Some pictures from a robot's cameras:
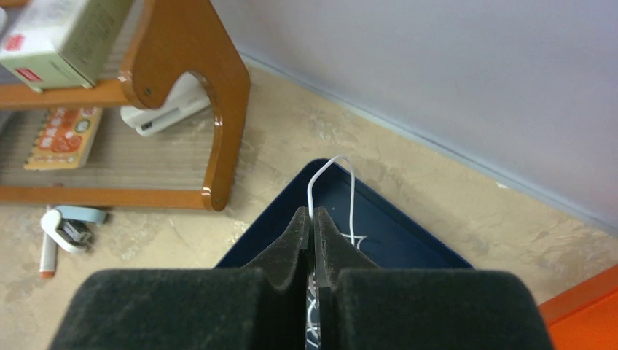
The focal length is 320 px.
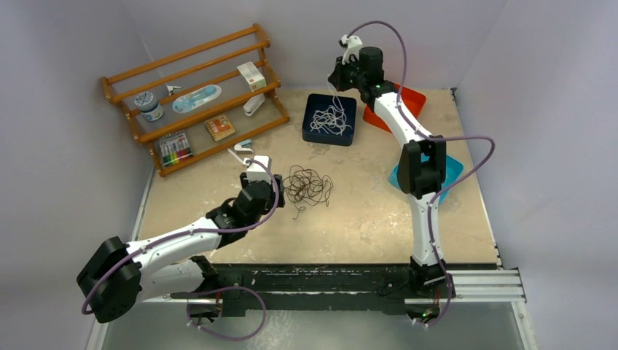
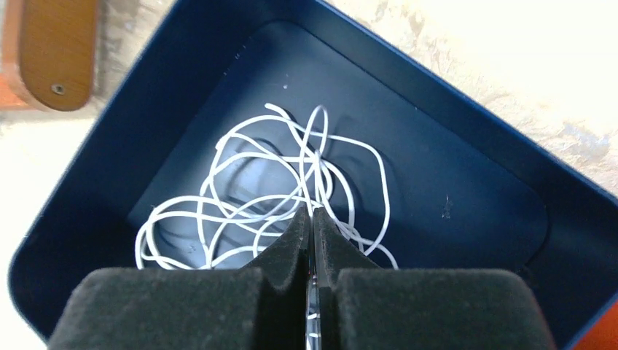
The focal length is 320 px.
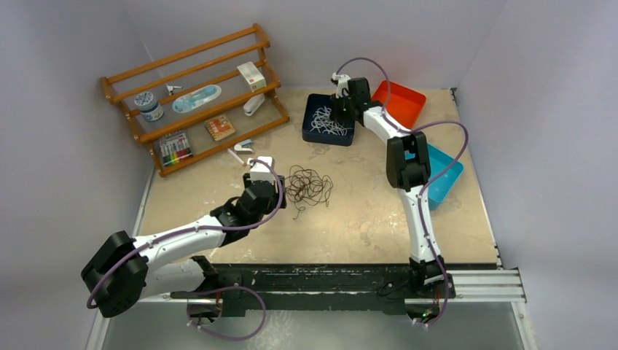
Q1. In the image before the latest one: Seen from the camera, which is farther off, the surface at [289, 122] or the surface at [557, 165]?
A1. the surface at [289, 122]

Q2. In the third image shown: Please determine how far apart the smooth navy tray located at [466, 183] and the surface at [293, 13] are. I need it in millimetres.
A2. roughly 117 millimetres

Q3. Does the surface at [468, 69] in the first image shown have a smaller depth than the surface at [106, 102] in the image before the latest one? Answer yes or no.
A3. no

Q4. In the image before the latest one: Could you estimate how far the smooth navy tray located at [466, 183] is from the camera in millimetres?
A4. roughly 153 millimetres

